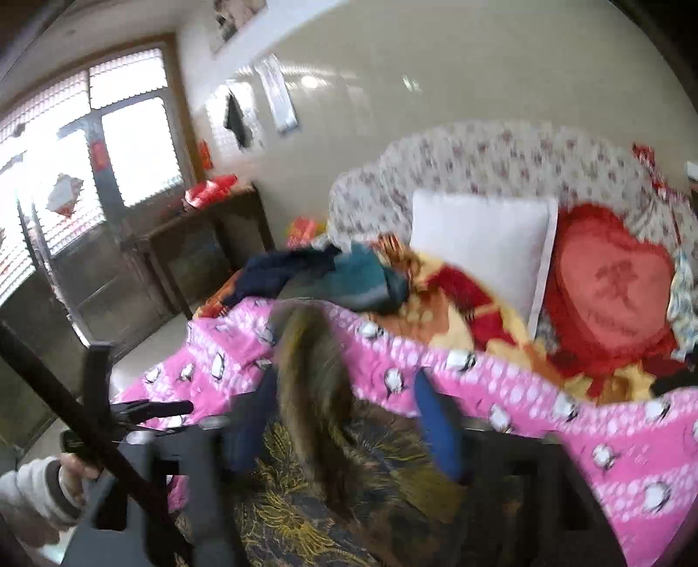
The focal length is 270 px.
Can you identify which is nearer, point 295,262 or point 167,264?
point 295,262

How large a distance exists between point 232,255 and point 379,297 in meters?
2.265

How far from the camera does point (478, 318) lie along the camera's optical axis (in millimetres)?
477

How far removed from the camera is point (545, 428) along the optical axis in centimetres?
25.0

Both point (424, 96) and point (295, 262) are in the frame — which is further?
point (424, 96)

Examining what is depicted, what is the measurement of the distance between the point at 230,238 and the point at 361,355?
2.271 metres

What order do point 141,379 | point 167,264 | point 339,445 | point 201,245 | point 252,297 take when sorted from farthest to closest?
point 201,245
point 167,264
point 252,297
point 141,379
point 339,445

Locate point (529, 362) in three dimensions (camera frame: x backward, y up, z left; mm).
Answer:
(-317, -90, -270)

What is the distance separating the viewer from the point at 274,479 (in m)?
0.245

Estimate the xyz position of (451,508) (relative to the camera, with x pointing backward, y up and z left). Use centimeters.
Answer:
(-17.7, -19.2, -9.9)

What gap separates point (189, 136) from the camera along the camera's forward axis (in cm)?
186.0

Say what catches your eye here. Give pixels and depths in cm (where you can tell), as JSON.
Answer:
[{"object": "cloth", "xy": [314, 384]}, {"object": "red heart cushion", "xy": [611, 292]}, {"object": "dark wooden table", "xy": [198, 220], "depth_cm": 153.2}]

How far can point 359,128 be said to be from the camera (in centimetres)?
101.9

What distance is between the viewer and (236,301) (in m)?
0.672

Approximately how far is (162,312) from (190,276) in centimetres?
45.7

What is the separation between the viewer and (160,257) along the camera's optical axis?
136.8 centimetres

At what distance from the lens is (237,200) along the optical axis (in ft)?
5.453
